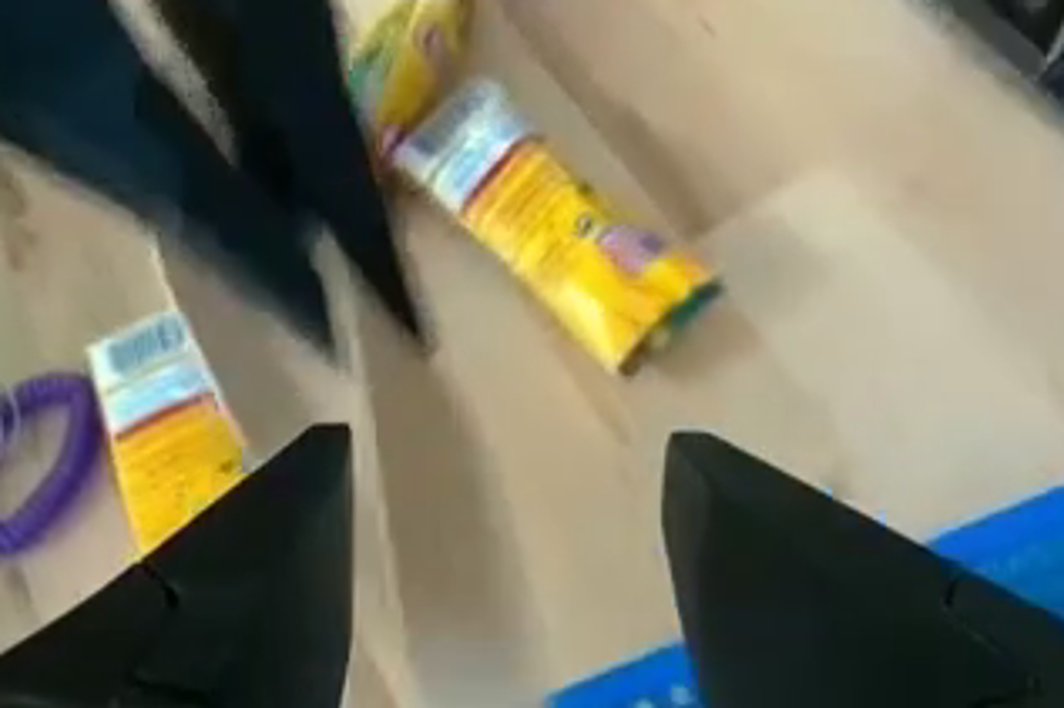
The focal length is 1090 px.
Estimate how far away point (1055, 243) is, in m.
0.259
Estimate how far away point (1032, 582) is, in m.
0.205
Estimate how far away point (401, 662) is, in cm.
25.9
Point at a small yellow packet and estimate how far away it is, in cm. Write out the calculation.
Pixel: (169, 417)
Opposite edges: (112, 448), (223, 408)
Size in the image = √((223 - 112)² + (448 - 408)²) = 118 px
Real size ≈ 3.3 cm
Depth = focal length × real size / size in the image = 1090 × 3.3 / 118 = 30.5 cm
